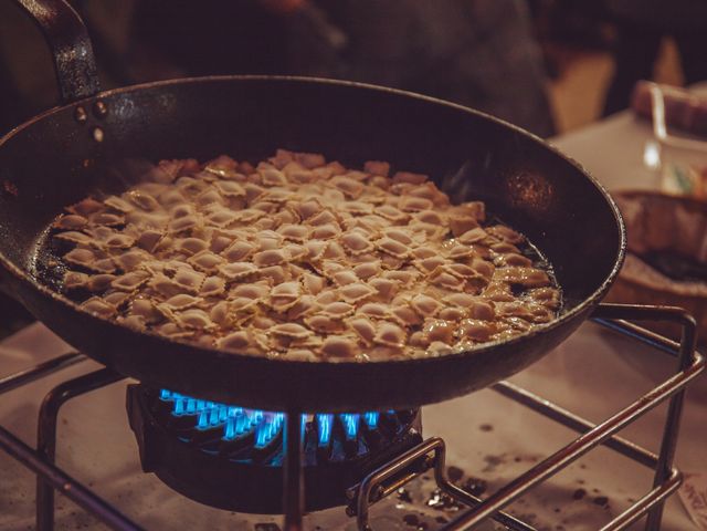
(1) How long is the burner cap, as best you can tell? Use centimetres.
Solution: 16.0 centimetres.
